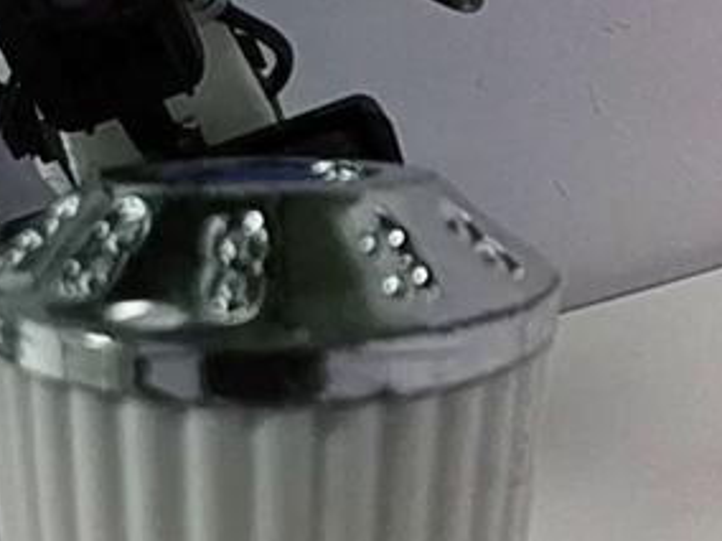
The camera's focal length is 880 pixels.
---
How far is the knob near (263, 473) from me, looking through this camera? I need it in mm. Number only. 66
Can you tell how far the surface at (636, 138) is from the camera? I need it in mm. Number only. 728
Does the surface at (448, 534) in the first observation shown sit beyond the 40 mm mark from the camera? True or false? True.
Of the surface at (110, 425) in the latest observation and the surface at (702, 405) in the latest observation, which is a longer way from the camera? surface at (702, 405) in the latest observation
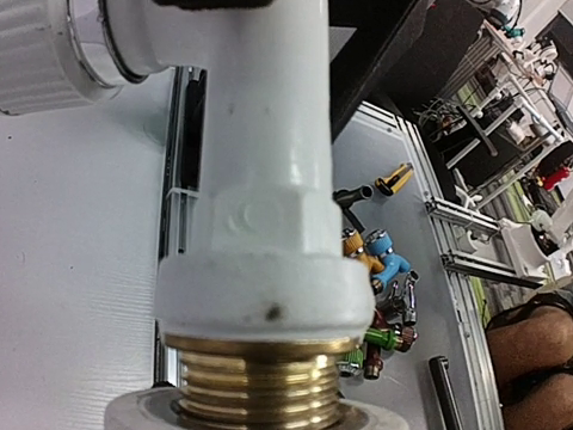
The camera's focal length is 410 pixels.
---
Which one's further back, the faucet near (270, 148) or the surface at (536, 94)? surface at (536, 94)
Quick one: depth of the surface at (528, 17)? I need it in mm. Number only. 4444
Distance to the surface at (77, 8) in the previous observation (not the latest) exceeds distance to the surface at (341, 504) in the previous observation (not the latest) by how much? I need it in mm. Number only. 81
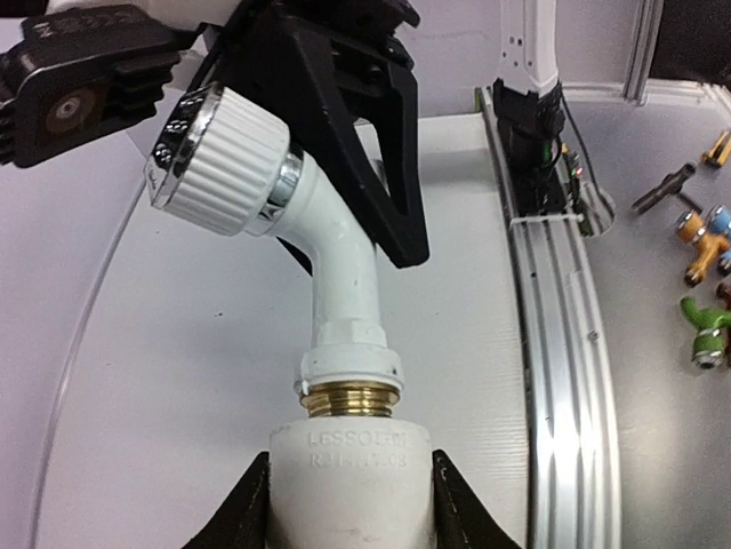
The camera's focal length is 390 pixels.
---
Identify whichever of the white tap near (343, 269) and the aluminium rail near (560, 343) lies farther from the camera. aluminium rail
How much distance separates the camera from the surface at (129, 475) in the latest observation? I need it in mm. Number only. 422
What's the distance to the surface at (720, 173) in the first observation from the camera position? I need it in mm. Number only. 746
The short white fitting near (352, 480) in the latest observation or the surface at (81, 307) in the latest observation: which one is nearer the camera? short white fitting near (352, 480) in the latest observation
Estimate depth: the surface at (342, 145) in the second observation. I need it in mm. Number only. 732
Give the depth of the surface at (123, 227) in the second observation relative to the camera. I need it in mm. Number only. 437
